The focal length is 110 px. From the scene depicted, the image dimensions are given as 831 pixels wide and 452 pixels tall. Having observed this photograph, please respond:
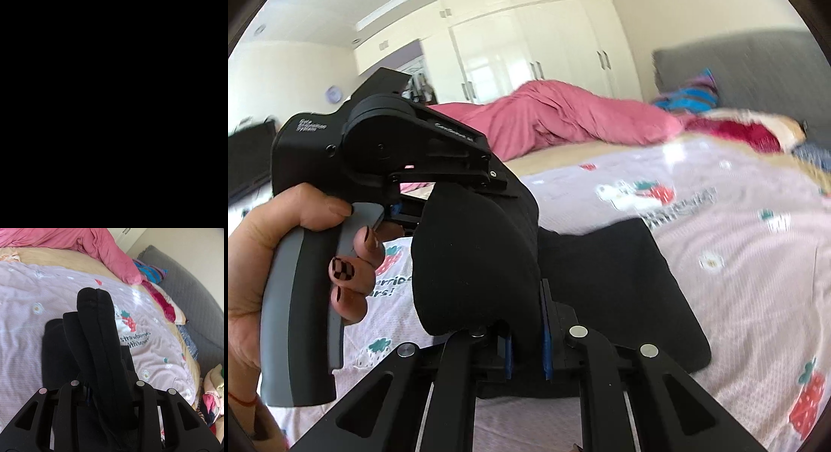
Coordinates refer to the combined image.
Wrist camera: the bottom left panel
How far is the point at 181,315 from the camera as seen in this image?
0.909 meters

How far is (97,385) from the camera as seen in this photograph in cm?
7.7

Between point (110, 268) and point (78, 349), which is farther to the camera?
point (110, 268)

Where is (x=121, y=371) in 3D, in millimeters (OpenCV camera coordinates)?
(7, 24, 78)

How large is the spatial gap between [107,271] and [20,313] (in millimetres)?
724

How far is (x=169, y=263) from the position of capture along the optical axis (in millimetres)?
1101

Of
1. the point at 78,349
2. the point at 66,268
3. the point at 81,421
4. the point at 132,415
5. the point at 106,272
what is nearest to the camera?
the point at 132,415

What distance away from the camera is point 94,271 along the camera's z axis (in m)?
0.564

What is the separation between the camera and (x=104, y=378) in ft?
0.245

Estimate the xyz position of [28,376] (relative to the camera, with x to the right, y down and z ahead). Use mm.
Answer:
(-157, 71, 148)

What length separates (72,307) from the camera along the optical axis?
289mm

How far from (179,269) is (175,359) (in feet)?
4.431

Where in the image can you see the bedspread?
(12, 331)

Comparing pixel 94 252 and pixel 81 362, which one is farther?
pixel 94 252

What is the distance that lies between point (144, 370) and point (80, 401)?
0.956ft

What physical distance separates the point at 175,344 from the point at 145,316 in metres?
0.259

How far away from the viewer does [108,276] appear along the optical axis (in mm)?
629

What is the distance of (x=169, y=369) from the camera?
396 millimetres
